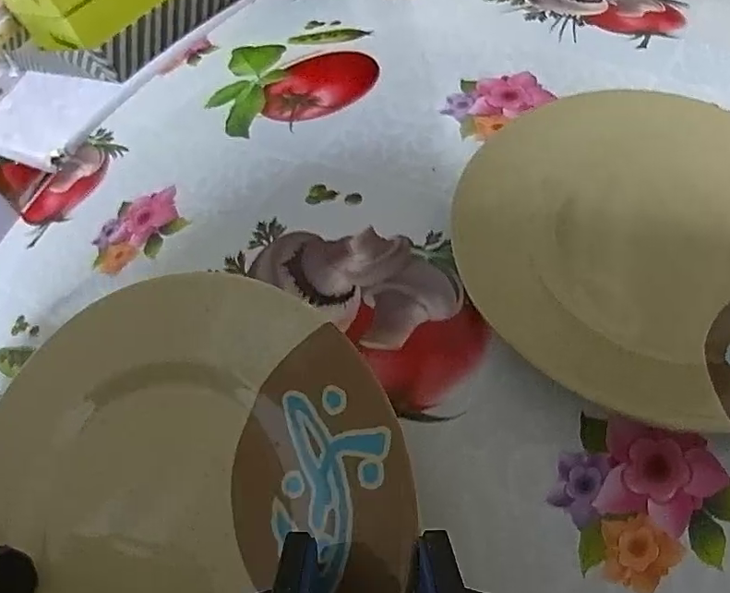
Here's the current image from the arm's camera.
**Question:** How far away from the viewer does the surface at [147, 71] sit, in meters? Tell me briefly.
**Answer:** The distance from the camera to the surface at [147, 71] is 0.387m.

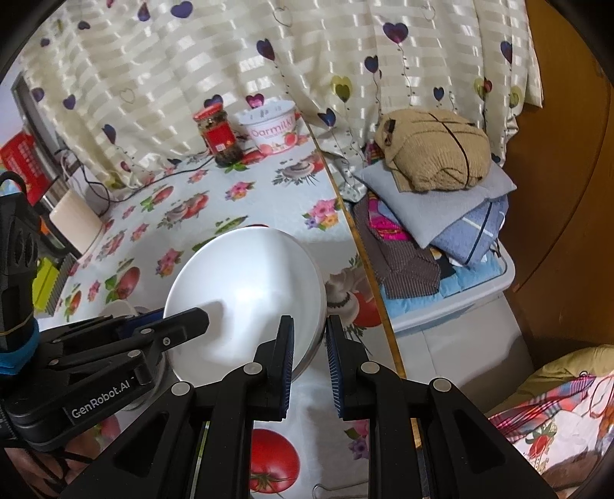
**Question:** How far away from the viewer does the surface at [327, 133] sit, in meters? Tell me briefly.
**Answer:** The distance from the camera to the surface at [327, 133] is 0.498m.

